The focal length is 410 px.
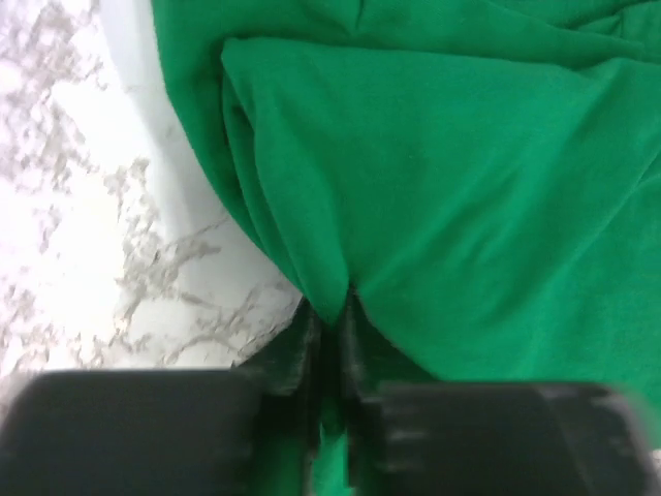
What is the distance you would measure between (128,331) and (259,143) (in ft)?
0.251

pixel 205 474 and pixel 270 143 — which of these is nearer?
pixel 205 474

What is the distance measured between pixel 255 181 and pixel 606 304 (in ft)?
0.499

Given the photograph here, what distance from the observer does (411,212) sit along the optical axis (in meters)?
0.135

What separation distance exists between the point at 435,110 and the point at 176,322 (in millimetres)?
111

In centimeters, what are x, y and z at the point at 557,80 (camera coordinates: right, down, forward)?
(7.5, -5.8, 13.6)

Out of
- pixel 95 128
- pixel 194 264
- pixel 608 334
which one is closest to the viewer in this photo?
pixel 95 128

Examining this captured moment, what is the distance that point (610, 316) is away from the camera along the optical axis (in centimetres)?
17.0

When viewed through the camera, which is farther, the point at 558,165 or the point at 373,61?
the point at 558,165

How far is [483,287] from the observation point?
15.1cm

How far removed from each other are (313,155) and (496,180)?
6.5cm

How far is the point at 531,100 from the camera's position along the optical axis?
134 mm

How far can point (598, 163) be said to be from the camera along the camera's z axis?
149mm

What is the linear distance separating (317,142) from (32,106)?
0.256 ft

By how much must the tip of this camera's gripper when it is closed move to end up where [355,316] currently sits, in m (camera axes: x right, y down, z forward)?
(0.007, 0.000, -0.035)

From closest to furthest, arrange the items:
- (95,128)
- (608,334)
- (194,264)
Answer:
(95,128) < (194,264) < (608,334)

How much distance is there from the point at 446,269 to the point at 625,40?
103mm

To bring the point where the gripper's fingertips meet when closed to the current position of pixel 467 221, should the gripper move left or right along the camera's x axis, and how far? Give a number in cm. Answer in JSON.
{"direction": "right", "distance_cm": 4.8}

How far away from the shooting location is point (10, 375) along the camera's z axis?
0.411 feet

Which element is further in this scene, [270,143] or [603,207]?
[603,207]

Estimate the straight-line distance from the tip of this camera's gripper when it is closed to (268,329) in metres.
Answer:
0.026

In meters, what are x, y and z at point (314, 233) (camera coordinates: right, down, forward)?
(-0.007, -0.005, 0.124)

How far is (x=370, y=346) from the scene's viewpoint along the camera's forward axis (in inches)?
3.65

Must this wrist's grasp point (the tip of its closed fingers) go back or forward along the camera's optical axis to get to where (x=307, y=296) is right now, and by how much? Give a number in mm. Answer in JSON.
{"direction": "back", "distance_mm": 22}

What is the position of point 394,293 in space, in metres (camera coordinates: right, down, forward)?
(0.021, 0.016, 0.145)

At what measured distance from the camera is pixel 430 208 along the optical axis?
13.5 cm

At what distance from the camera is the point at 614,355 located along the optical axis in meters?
0.175
